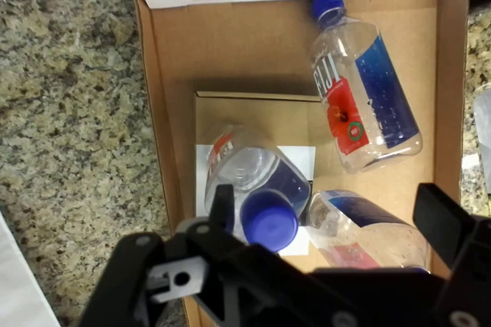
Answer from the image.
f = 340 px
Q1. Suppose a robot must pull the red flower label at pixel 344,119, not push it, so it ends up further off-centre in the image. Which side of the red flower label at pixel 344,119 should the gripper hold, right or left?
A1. right

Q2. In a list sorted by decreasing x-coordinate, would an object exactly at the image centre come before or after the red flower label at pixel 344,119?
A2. after

